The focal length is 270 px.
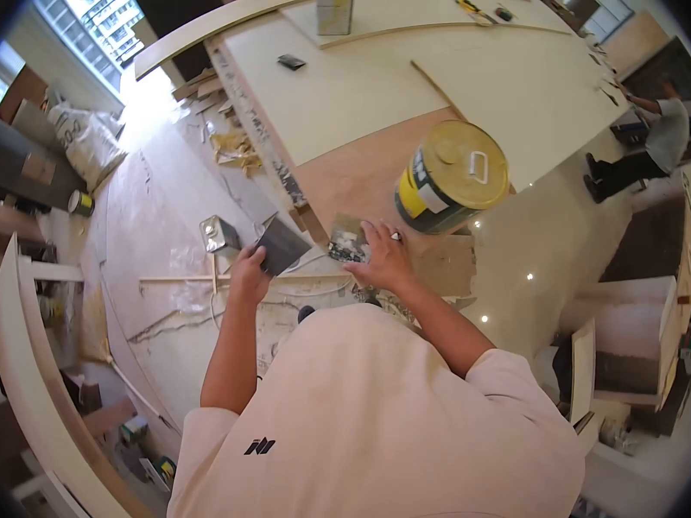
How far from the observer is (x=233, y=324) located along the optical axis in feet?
1.346

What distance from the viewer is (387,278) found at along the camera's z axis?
1.558 ft

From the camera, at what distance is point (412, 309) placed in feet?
1.487

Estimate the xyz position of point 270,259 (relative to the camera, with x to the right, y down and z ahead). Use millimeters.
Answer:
(-152, 2, 527)

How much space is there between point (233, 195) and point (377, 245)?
46.23 inches

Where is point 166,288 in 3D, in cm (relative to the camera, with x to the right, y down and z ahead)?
(-104.3, 17.0, 129.4)

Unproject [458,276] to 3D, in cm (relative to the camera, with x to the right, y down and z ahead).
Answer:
(62.9, 9.8, 138.8)

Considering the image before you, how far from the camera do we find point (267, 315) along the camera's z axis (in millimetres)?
1330

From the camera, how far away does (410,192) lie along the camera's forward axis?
468 mm

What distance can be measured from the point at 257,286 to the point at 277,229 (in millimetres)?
127

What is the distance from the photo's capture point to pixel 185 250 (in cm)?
130.2

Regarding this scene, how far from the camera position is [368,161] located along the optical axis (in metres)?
0.573

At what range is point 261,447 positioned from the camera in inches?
7.42

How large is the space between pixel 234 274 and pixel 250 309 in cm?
7.4

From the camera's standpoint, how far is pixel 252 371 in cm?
39.1
